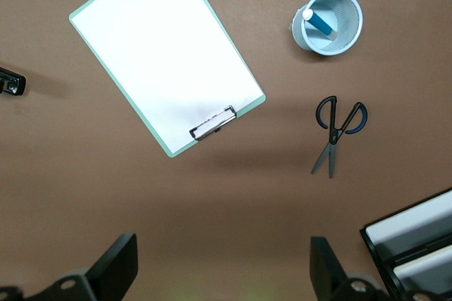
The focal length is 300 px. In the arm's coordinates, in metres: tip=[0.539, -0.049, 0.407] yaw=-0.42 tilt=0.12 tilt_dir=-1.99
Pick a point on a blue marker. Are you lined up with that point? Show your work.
Blue marker: pixel (309, 14)
Where the gripper would land: (237, 116)
Error right in the picture ≈ 0.104 m
Error up in the picture ≈ 0.162 m
Picture right, in the arm's axes = (cos(yaw), sin(yaw)) = (cos(-0.42), sin(-0.42)) = (0.913, -0.408)
Picture up, in the arm's axes = (-sin(yaw), cos(yaw)) = (0.408, 0.913)
Move = error right × picture right + error up × picture up = 0.104 × (0.913, -0.408) + 0.162 × (0.408, 0.913) = (0.161, 0.105) m
Goal = tip + move = (0.539, -0.049) + (0.161, 0.105) = (0.700, 0.056) m
Distance to move = √(0.161² + 0.105²) = 0.192 m
Lined up (within 0.02 m)? 0.192 ≥ 0.02, so no
